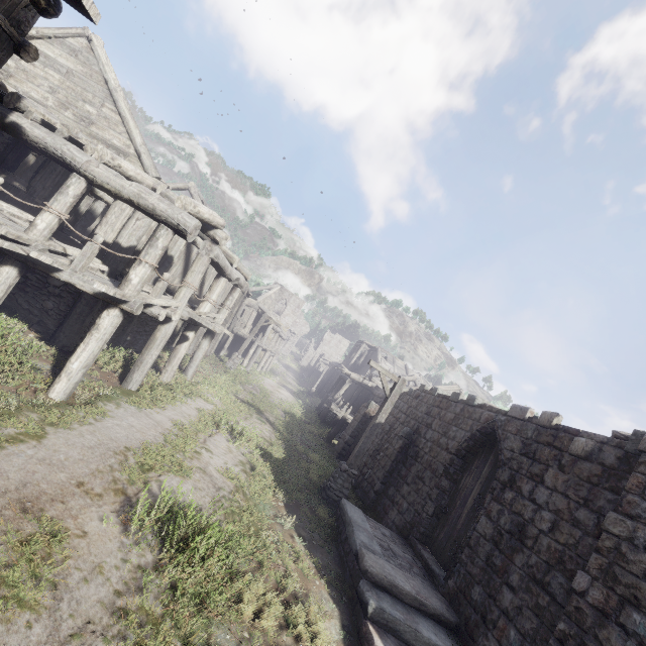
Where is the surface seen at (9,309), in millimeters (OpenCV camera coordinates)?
(-8786, -382, 9055)

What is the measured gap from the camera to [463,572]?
736 centimetres

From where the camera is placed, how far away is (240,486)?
7582mm

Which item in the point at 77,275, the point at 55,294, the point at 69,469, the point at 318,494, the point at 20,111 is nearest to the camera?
the point at 69,469

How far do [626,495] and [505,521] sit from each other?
2.68 meters

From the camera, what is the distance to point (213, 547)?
4598 mm

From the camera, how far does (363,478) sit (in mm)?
14086

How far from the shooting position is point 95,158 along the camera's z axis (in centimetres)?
784

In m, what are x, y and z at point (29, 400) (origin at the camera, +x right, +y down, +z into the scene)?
(-5.64, 1.49, 6.21)

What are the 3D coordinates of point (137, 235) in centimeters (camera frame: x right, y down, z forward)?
(-556, -262, 969)

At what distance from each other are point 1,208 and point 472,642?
47.4 ft

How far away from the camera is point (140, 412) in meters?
7.89

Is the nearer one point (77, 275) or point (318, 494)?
point (77, 275)

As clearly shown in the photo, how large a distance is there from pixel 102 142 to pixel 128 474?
10034mm

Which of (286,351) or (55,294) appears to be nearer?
(55,294)

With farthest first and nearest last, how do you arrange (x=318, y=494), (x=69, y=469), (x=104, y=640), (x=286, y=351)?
(x=286, y=351) > (x=318, y=494) > (x=69, y=469) > (x=104, y=640)

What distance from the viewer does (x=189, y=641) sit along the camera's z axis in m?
3.80

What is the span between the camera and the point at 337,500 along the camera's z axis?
34.7 feet

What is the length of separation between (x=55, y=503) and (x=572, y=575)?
812 centimetres

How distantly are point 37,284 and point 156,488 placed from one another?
24.2 feet

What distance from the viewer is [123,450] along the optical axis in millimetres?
6113

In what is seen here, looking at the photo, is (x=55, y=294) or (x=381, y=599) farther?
(x=55, y=294)

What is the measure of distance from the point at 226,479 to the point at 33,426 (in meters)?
3.78
